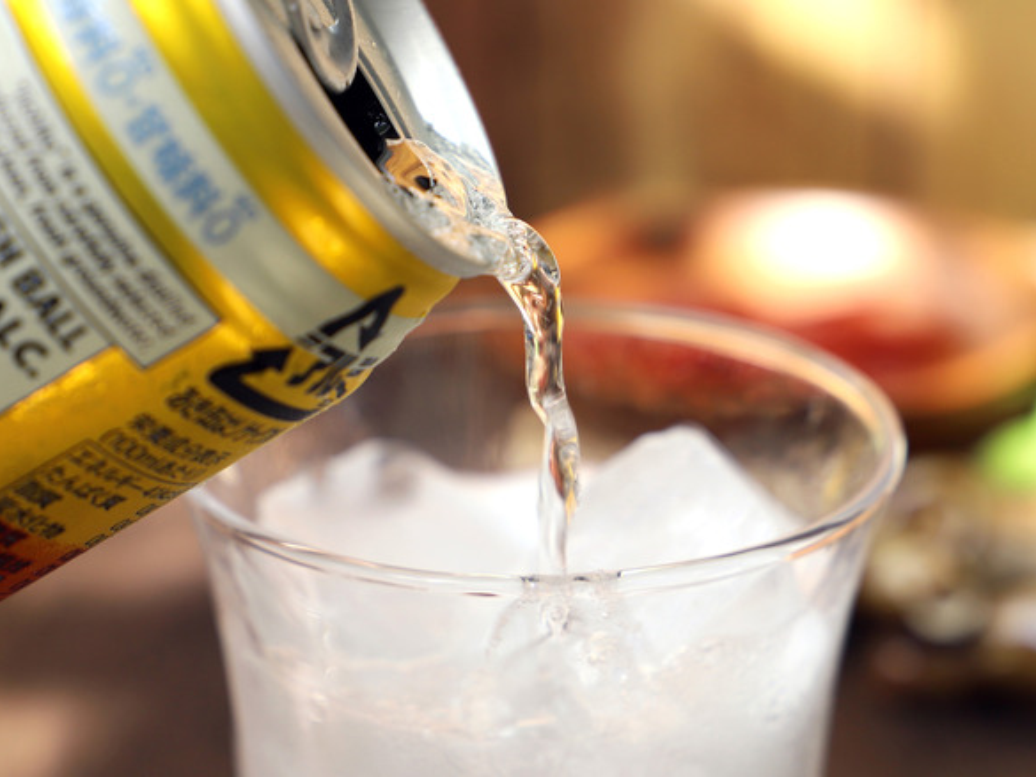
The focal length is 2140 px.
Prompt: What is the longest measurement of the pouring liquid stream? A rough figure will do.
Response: Looks like 5cm.

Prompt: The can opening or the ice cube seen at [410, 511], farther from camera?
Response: I think the ice cube.

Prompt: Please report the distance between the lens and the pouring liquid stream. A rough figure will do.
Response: Approximately 26cm.

